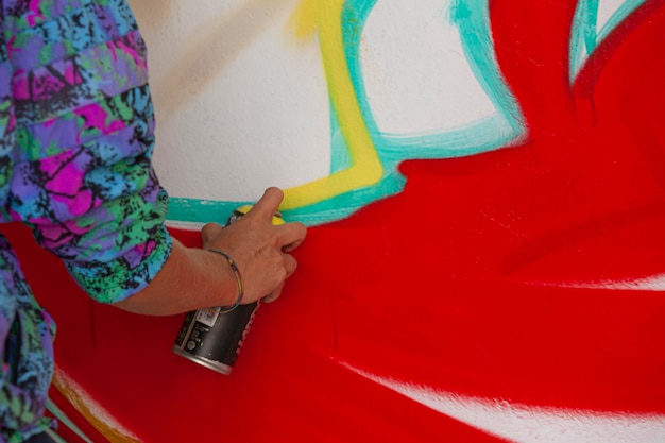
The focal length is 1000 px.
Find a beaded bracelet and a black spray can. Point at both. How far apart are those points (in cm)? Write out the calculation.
Beaded bracelet: at (237, 280), depth: about 109.0 cm
Black spray can: at (218, 328), depth: about 111.7 cm
Offset in the image plane: about 6.0 cm
Depth offset = 111.7 - 109.0 = 2.7 cm
Total distance = sqrt(offset in the image plane^2 + depth offset^2) = sqrt(6.0^2 + 2.7^2) = 6.6 cm
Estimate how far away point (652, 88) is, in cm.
114.3
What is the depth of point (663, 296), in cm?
112.5
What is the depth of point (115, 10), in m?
0.885
